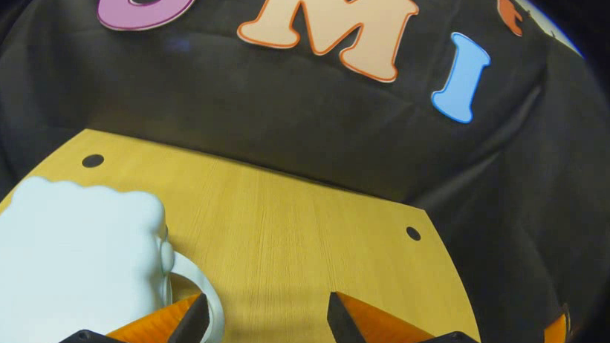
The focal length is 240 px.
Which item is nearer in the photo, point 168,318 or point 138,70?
point 168,318

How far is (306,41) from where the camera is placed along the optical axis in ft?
1.33

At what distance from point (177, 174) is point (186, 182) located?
37 mm

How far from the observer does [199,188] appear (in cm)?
45.1

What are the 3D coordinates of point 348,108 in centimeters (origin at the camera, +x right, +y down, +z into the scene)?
(10.0, -16.1, 50.9)

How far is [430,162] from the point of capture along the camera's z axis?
0.60m

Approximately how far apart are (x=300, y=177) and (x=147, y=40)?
533mm

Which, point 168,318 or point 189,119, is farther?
point 189,119

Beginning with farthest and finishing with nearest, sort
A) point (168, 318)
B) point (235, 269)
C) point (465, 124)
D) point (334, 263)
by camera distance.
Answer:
point (465, 124)
point (334, 263)
point (235, 269)
point (168, 318)

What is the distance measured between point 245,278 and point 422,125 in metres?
0.56

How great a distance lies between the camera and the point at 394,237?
21.99 inches

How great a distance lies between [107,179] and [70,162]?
14.1cm

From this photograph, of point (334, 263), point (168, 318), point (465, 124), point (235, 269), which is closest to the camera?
point (168, 318)

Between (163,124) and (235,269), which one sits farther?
(163,124)

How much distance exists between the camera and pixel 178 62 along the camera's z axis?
1.294 feet

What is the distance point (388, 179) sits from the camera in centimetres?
62.7

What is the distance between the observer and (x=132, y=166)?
0.43 m

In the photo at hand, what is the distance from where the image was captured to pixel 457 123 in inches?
21.38

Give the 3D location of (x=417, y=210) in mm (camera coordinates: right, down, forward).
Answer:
(380, 134, 721)

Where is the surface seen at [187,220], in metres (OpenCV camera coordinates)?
(-0.205, 0.096, 0.372)

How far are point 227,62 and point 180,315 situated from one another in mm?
475

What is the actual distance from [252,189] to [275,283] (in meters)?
0.25

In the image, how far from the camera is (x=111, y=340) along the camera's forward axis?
4.7 centimetres
